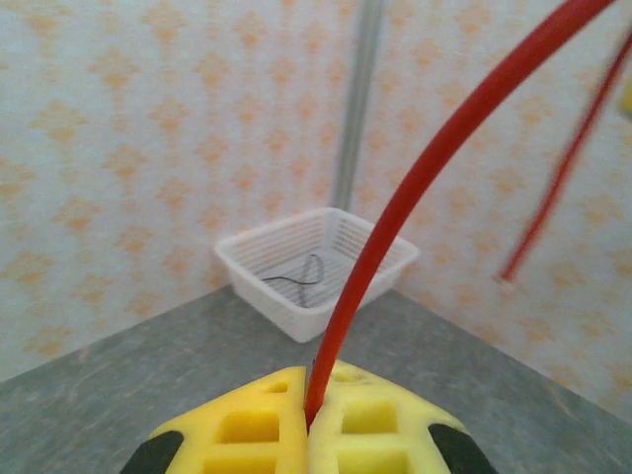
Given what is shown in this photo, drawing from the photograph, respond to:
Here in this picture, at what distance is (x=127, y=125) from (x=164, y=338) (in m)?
0.34

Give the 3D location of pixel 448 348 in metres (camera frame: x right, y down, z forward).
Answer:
(0.249, 0.199, 0.700)

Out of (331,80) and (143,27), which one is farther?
(331,80)

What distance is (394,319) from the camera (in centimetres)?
75.4

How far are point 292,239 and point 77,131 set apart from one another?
1.562 ft

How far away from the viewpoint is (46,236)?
1.673 feet

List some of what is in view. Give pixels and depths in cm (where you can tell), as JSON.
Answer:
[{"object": "white basket", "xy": [285, 310], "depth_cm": 61.4}, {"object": "black wire", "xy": [301, 278]}]

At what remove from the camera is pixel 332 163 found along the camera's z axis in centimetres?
88.8

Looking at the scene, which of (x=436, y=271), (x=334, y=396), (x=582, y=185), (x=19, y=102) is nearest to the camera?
(x=334, y=396)

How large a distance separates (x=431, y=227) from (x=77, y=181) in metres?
0.64

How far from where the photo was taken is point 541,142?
628 millimetres

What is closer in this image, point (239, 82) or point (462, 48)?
point (239, 82)

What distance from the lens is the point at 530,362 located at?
74.1cm

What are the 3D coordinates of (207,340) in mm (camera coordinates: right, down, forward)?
(-174, 172, 651)

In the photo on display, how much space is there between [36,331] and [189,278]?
24.4cm

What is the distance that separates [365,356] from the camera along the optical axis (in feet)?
2.15

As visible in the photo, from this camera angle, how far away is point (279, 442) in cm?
6.1

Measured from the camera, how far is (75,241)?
0.54m
